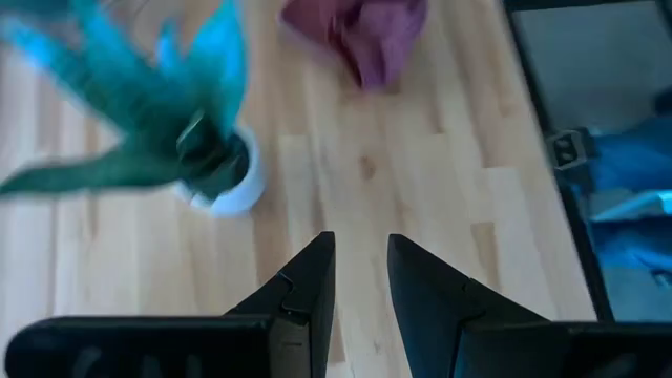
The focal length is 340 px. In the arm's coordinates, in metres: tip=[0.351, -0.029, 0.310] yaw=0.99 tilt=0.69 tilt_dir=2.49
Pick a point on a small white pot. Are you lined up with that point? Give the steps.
Small white pot: pixel (234, 203)
Spot straight below the gripper: (333, 295)
Error right in the image ≈ -0.113 m
Error up in the image ≈ 0.098 m
Image right, in the arm's axes = (cos(yaw), sin(yaw)) = (cos(0.99), sin(0.99)) = (0.549, 0.836)
Image up, in the arm's axes = (-sin(yaw), cos(yaw)) = (-0.836, 0.549)
Move = error right * image right + error up * image up = -0.113 * (0.549, 0.836) + 0.098 * (-0.836, 0.549) = (-0.144, -0.041) m
Goal = tip + move = (0.351, -0.029) + (-0.144, -0.041) = (0.207, -0.070) m
Length of the move = sqrt((-0.144)^2 + (-0.041)^2) = 0.150 m
Lined up (within 0.02 m)? 0.150 >= 0.02, so no
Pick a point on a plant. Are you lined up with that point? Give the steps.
Plant: pixel (169, 104)
Spot straight below the gripper: (333, 295)
Error right in the image ≈ -0.137 m
Error up in the image ≈ 0.136 m
Image right, in the arm's axes = (cos(yaw), sin(yaw)) = (cos(0.99), sin(0.99)) = (0.549, 0.836)
Image up, in the arm's axes = (-sin(yaw), cos(yaw)) = (-0.836, 0.549)
Move = error right * image right + error up * image up = -0.137 * (0.549, 0.836) + 0.136 * (-0.836, 0.549) = (-0.189, -0.040) m
Goal = tip + move = (0.351, -0.029) + (-0.189, -0.040) = (0.162, -0.069) m
Length of the move = sqrt((-0.189)^2 + (-0.040)^2) = 0.193 m
Lined up (within 0.02 m)? 0.193 >= 0.02, so no
